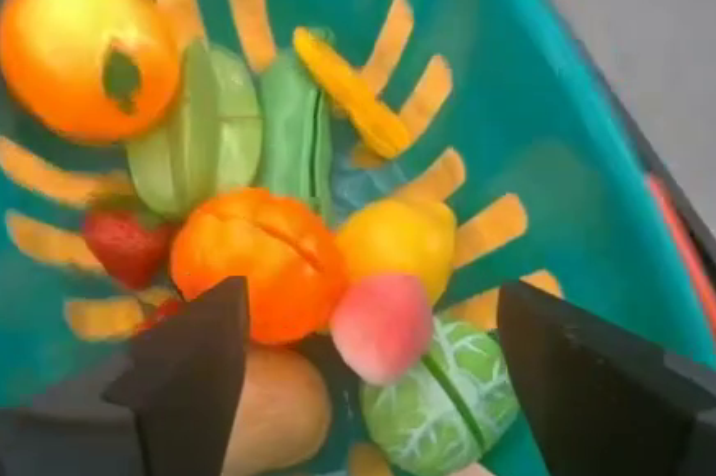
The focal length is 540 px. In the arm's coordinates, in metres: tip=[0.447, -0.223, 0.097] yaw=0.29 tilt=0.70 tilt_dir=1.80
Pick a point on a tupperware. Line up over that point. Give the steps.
Tupperware: pixel (569, 148)
Spot straight below the gripper: (345, 348)
Gap right in the picture ≈ 0.062 m
Gap up in the picture ≈ 0.053 m
Picture right, in the arm's axes = (cos(yaw), sin(yaw)) = (cos(0.29), sin(0.29)) = (0.958, 0.286)
Picture up, in the arm's axes = (-sin(yaw), cos(yaw)) = (-0.286, 0.958)
Move = gap right * picture right + gap up * picture up = 0.062 * (0.958, 0.286) + 0.053 * (-0.286, 0.958) = (0.044, 0.069) m
New position = tip + move = (0.447, -0.223) + (0.044, 0.069) = (0.491, -0.154) m
Length of the move = sqrt(0.044^2 + 0.069^2) = 0.082 m
Already lined up (within 0.02 m)? 0.082 >= 0.02, so no
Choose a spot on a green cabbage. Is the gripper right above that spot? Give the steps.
Green cabbage: pixel (442, 407)
Spot straight below the gripper: (345, 348)
Gap right in the picture ≈ 0.032 m
Gap up in the picture ≈ -0.017 m
Picture right, in the arm's axes = (cos(yaw), sin(yaw)) = (cos(0.29), sin(0.29)) = (0.958, 0.286)
Picture up, in the arm's axes = (-sin(yaw), cos(yaw)) = (-0.286, 0.958)
Move = gap right * picture right + gap up * picture up = 0.032 * (0.958, 0.286) + (-0.017) * (-0.286, 0.958) = (0.036, -0.007) m
New position = tip + move = (0.447, -0.223) + (0.036, -0.007) = (0.483, -0.230) m
Length of the move = sqrt(0.036^2 + (-0.007)^2) = 0.037 m
Lined up (within 0.02 m)? 0.037 >= 0.02, so no
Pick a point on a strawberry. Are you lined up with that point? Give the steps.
Strawberry: pixel (127, 243)
Spot straight below the gripper: (345, 348)
Gap right in the picture ≈ -0.075 m
Gap up in the picture ≈ 0.038 m
Picture right, in the arm's axes = (cos(yaw), sin(yaw)) = (cos(0.29), sin(0.29)) = (0.958, 0.286)
Picture up, in the arm's axes = (-sin(yaw), cos(yaw)) = (-0.286, 0.958)
Move = gap right * picture right + gap up * picture up = -0.075 * (0.958, 0.286) + 0.038 * (-0.286, 0.958) = (-0.083, 0.015) m
New position = tip + move = (0.447, -0.223) + (-0.083, 0.015) = (0.364, -0.208) m
Length of the move = sqrt((-0.083)^2 + 0.015^2) = 0.084 m
Lined up (within 0.02 m)? 0.084 >= 0.02, so no
